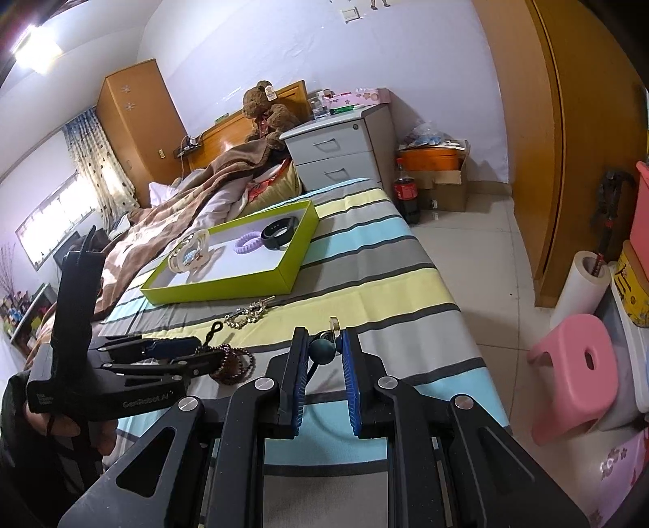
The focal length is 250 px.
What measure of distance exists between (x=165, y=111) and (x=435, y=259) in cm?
259.4

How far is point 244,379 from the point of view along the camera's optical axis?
18.5 cm

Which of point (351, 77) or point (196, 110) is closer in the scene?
point (351, 77)

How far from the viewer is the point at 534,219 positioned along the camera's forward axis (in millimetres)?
581

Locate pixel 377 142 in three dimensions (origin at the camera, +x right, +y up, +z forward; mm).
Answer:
(229, 548, 935)

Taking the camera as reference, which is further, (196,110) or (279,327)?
(196,110)

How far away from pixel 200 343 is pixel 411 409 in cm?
23.0

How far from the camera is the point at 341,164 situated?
3.255 feet

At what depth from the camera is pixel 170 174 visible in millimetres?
1880

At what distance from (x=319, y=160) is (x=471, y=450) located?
44.03 inches

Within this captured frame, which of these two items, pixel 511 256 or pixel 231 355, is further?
pixel 511 256

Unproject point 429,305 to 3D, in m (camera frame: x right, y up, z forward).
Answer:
(0.083, -0.025, 0.181)

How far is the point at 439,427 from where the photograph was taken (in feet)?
0.20

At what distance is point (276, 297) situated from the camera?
25.2 cm

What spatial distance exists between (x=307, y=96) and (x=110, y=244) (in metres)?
1.79

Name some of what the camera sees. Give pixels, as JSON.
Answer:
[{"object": "teal hair tie", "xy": [323, 350]}]

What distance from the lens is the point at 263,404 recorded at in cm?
7.0

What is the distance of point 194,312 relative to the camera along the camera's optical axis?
0.28 metres
